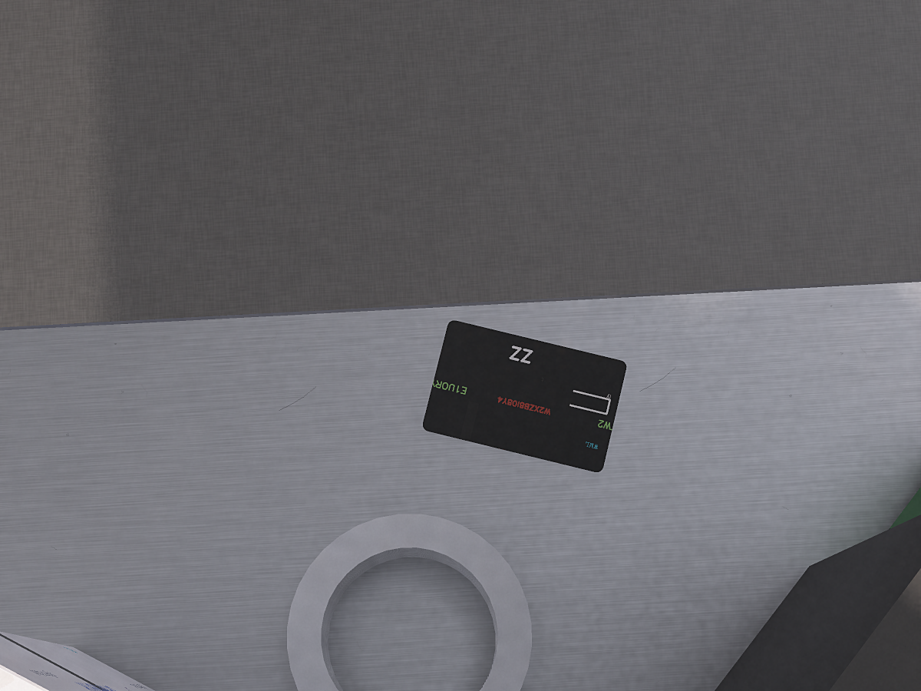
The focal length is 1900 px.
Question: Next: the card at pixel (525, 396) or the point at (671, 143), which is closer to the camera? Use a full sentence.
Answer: Out of the card at pixel (525, 396) and the point at (671, 143), closest to the camera is the card at pixel (525, 396).

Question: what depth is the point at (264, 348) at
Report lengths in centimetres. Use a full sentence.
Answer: In this image, the depth of the point at (264, 348) is roughly 88.7 centimetres.

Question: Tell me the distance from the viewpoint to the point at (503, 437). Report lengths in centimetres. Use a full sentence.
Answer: From the lens, the point at (503, 437) is about 87.8 centimetres away.

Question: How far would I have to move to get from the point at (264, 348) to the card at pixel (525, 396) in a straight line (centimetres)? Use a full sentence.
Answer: The point at (264, 348) and the card at pixel (525, 396) are 12.4 centimetres apart.

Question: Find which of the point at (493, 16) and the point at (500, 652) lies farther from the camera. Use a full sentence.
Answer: Checking the point at (493, 16) against the point at (500, 652), the farther from the camera turns out to be the point at (493, 16).

